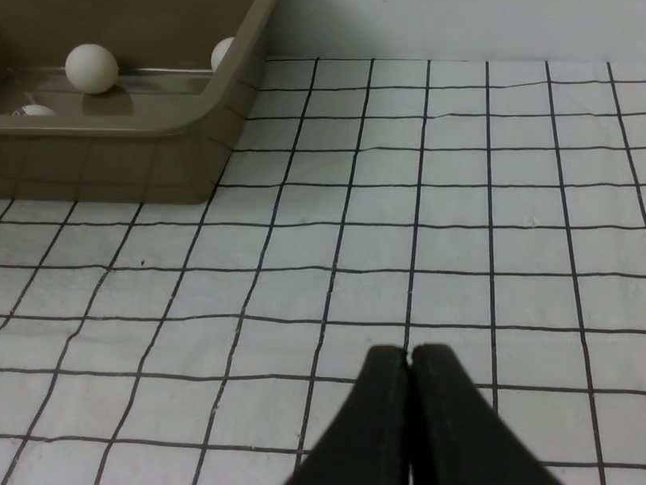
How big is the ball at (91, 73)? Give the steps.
Physical span ~ 3.9 cm
Edge pixels: (91, 44), (91, 94)
Span in pixels = 94 - 44 = 50 px
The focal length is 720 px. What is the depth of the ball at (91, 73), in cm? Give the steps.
Depth = focal length * physical span / span in pixels = 720 * 3.9 / 50 = 56.2 cm
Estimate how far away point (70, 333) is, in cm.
41.9
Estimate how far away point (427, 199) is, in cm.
48.1
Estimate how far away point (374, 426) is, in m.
0.09
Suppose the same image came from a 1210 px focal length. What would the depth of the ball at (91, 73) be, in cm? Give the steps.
Depth = focal length * physical span / span in pixels = 1210 * 3.9 / 50 = 94.4 cm
